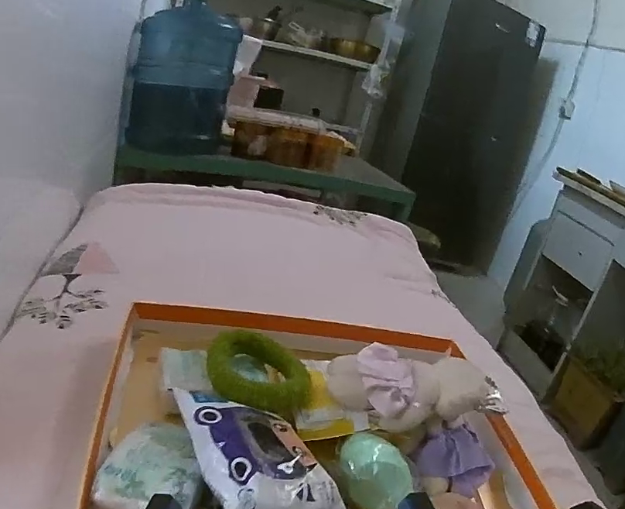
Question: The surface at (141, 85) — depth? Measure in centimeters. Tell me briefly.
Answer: Somewhere near 112 centimeters.

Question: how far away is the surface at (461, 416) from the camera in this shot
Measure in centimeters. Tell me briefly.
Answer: 31 centimeters or so.

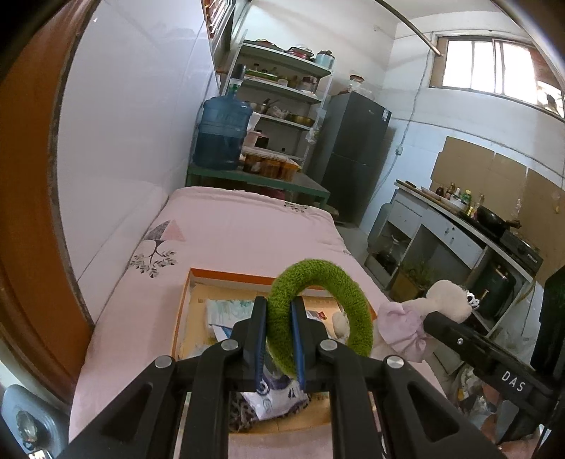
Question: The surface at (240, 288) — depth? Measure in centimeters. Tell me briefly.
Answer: Somewhere near 33 centimeters.

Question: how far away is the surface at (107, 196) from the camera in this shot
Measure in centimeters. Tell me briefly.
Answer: 22 centimeters or so.

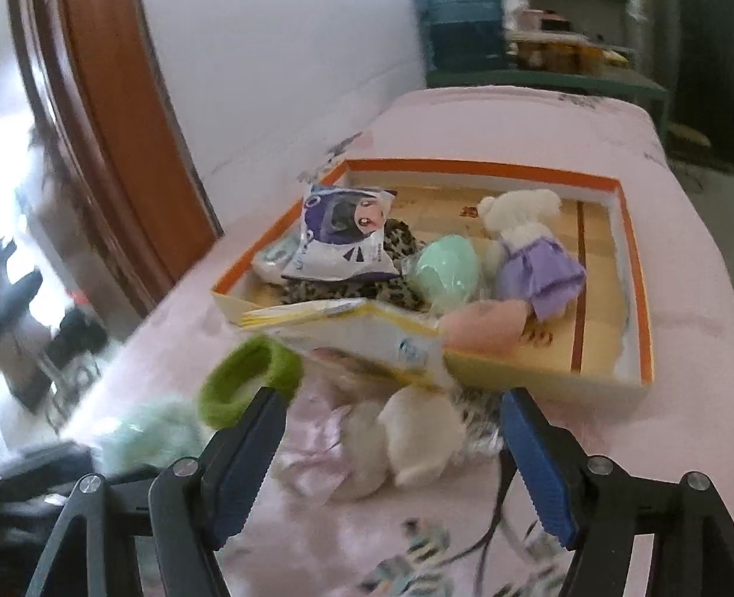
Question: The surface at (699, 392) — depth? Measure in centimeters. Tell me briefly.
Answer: Somewhere near 15 centimeters.

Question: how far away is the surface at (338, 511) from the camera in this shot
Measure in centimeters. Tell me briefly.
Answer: 16 centimeters or so.

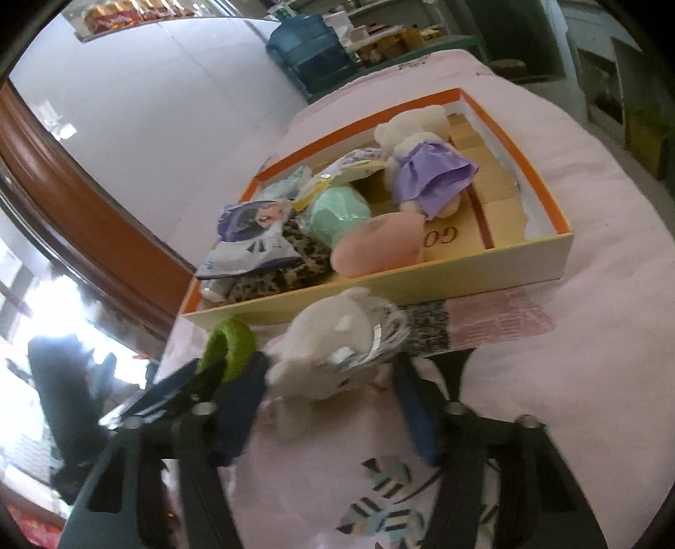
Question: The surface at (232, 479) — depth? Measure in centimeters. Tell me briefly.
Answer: Somewhere near 13 centimeters.

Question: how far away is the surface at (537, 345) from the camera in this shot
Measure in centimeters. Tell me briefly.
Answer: 9 centimeters or so.

